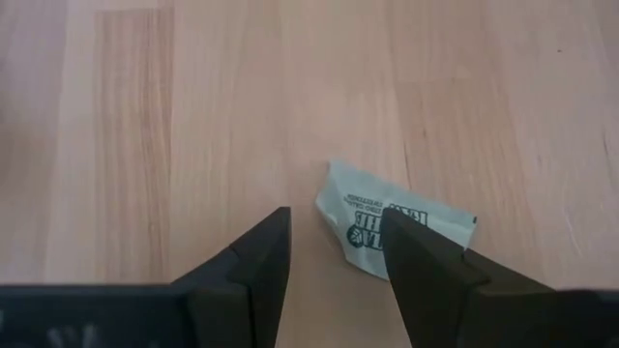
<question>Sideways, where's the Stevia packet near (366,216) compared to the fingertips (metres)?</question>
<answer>0.01 m to the right.</answer>
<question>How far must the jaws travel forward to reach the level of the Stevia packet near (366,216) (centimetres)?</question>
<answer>1 cm.</answer>
